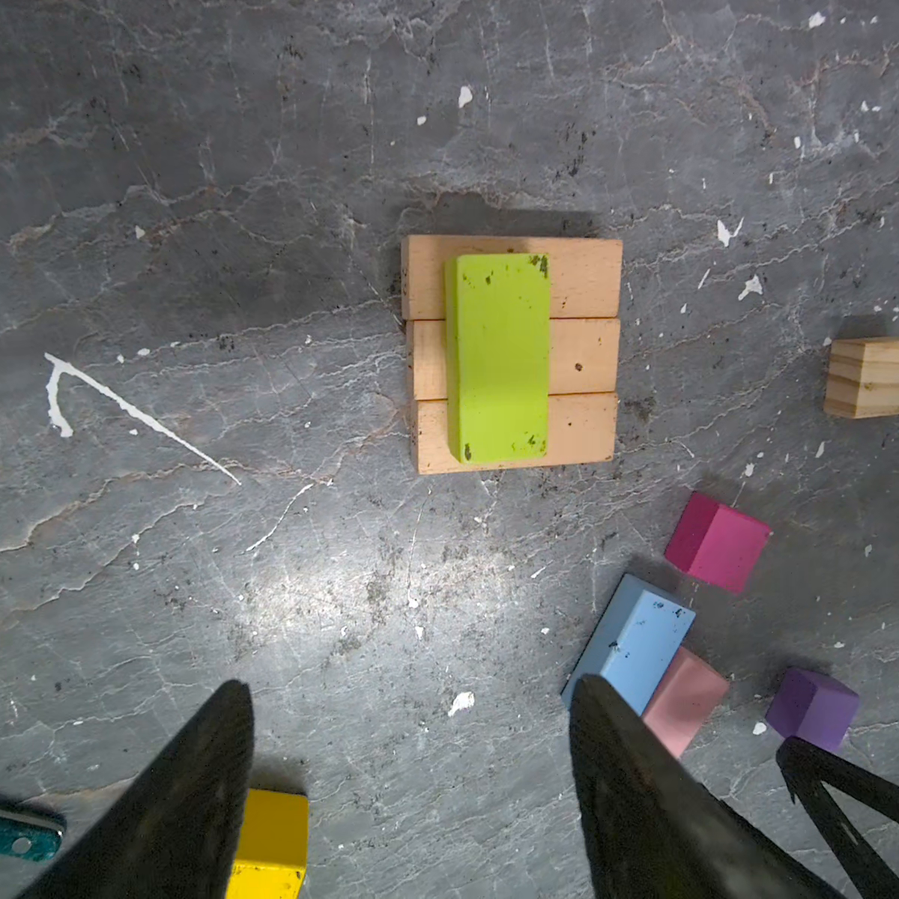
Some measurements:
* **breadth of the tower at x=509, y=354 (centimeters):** 8
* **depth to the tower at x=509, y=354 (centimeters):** 16
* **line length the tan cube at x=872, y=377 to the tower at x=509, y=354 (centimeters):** 16
